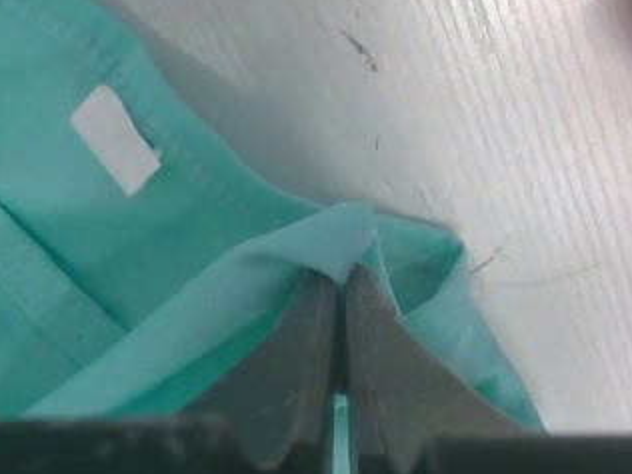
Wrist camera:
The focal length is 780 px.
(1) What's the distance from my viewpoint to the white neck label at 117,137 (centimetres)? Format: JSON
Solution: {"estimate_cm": 20.2}
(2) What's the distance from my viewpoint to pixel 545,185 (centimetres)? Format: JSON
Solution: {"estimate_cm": 20.7}
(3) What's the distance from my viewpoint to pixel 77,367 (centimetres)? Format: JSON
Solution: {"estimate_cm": 22.4}
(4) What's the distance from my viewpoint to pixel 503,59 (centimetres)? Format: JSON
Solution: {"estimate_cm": 19.3}
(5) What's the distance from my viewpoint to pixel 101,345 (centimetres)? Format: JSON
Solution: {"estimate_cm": 22.2}
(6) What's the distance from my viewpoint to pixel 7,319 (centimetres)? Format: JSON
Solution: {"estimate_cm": 22.1}
